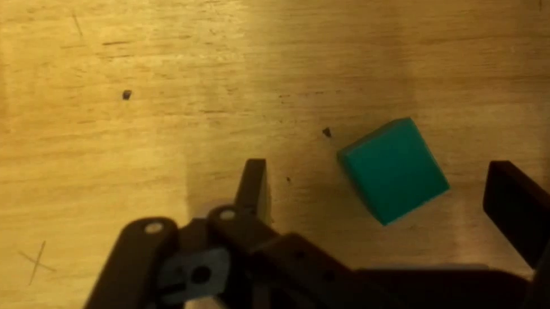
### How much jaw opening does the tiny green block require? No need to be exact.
3 cm.

